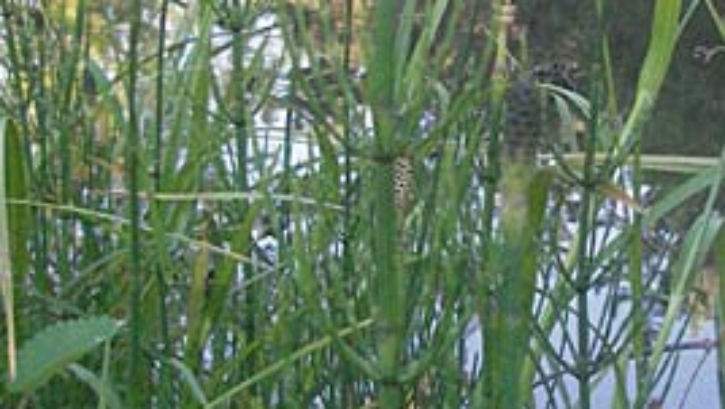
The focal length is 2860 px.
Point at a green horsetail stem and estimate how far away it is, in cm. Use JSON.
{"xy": [388, 155], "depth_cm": 50.2}
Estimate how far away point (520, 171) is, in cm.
51.4
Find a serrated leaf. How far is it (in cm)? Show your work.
Pixel: (60, 348)
Opposite edges: (12, 385), (117, 320)
Size in pixels = √((117 − 12)² + (385 − 320)²) = 123 px
Physical size ≈ 2.7 cm
Depth = focal length × physical size / size in pixels = 2860 × 2.7 / 123 = 62.8 cm
